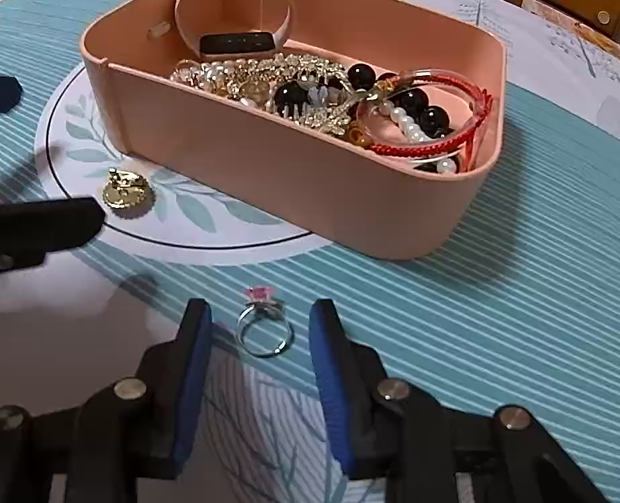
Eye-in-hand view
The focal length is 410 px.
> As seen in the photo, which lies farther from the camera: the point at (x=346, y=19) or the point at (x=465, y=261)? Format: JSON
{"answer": "point at (x=346, y=19)"}
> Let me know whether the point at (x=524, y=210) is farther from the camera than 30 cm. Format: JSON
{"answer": false}
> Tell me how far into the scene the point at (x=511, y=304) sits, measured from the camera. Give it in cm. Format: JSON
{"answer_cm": 14.6}
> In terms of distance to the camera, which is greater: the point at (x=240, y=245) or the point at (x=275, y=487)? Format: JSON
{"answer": "point at (x=240, y=245)"}
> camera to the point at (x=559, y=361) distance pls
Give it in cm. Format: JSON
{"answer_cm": 13.4}
